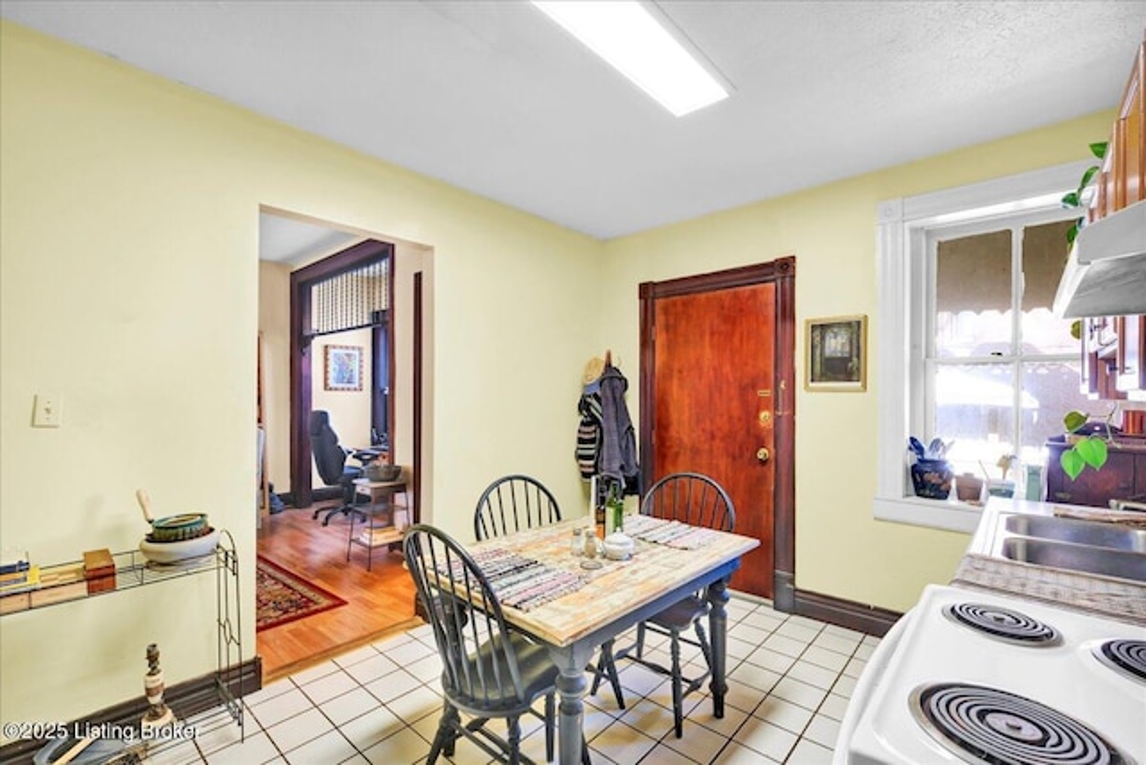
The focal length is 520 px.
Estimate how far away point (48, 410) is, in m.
1.786
